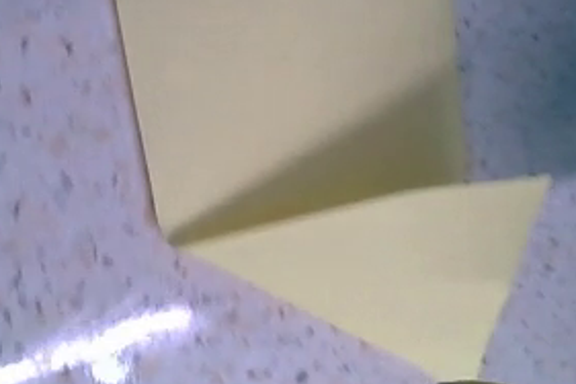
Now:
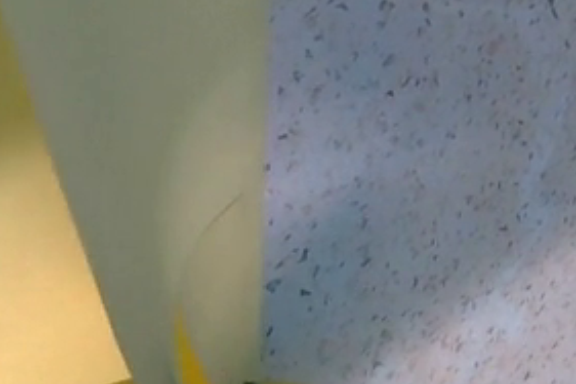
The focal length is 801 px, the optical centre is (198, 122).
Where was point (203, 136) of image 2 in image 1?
[408, 65]
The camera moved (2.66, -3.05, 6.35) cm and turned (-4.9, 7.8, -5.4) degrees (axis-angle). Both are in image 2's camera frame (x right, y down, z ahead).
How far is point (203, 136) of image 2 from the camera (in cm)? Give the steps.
Same point in image 1: (408, 65)
Lens distortion: small
Corrected for the turn = (408, 65) rotated by (4.9, -7.8, 5.4) degrees = (304, 13)
Disparity in y = 13 − 136 = -123 px
Pixels from centre = 13 − 122 = -109 px
Depth = (focal length × move down − pixels from centre × move ahead) ÷ disparity = (801 × (-3.05) − (-109) × 6.35) ÷ (-123) = (-2443.05 − (-692.15)) ÷ (-123) = -1750.9 ÷ (-123) = 14.2 cm
